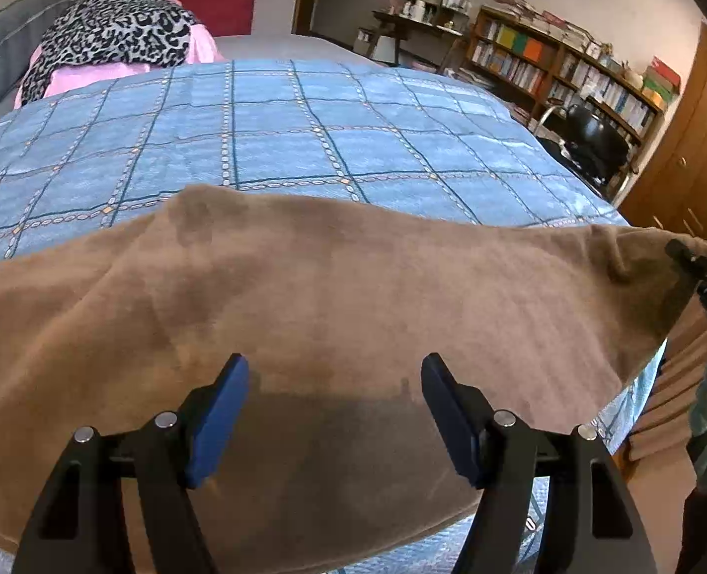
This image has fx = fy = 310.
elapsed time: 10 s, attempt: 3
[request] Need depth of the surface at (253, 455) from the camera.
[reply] 12.1 cm
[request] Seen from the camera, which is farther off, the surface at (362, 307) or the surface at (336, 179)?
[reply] the surface at (336, 179)
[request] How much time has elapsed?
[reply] 10 seconds
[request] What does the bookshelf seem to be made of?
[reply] Dark brown wood
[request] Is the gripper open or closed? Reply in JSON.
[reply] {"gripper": "open"}
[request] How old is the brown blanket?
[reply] I can't tell the blanket's age from the photo.
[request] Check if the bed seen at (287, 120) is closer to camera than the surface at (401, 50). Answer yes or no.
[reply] yes
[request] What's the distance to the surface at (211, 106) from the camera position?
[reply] 39.2 cm
